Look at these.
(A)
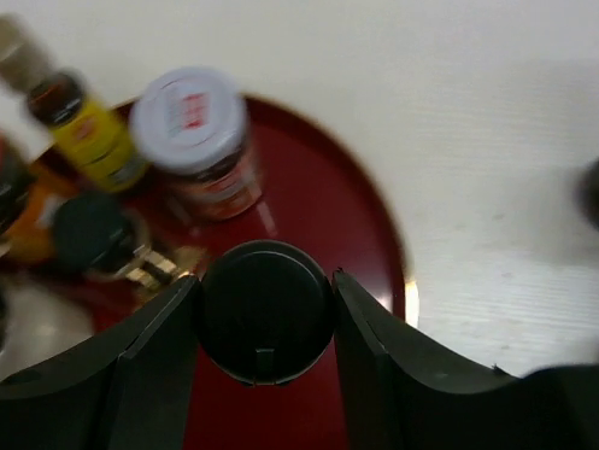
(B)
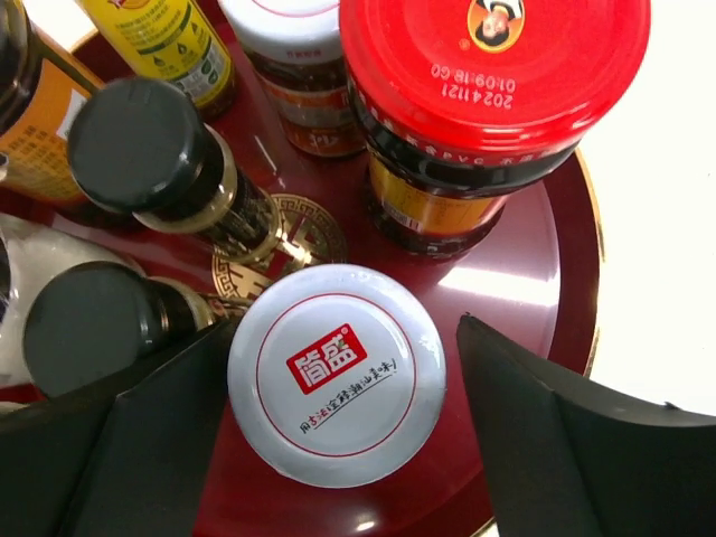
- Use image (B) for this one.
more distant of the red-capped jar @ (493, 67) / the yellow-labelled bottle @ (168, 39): The yellow-labelled bottle
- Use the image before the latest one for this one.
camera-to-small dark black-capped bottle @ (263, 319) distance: 0.134 m
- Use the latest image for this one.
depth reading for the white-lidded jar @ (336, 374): 0.119 m
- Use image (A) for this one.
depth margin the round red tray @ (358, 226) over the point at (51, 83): 0.091 m
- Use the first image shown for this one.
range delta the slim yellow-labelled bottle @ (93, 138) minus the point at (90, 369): 0.201 m
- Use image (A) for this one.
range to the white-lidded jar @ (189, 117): 0.257 m
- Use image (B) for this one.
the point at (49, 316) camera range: 0.118 m
